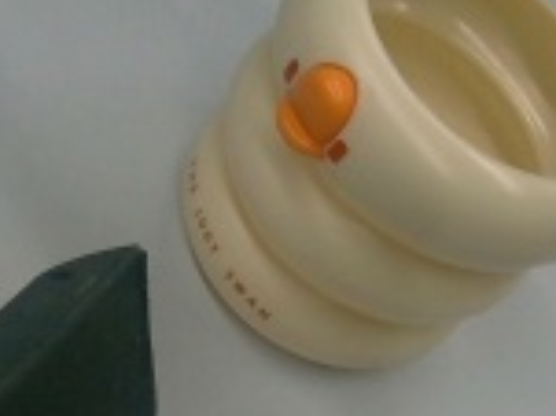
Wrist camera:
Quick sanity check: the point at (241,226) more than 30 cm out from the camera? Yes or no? No
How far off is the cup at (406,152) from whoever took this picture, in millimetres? 171 mm
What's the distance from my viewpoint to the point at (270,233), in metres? 0.207 m
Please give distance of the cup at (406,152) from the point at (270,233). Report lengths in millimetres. 50 mm
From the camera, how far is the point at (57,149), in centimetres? 24.8 cm
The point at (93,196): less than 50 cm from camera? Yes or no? Yes
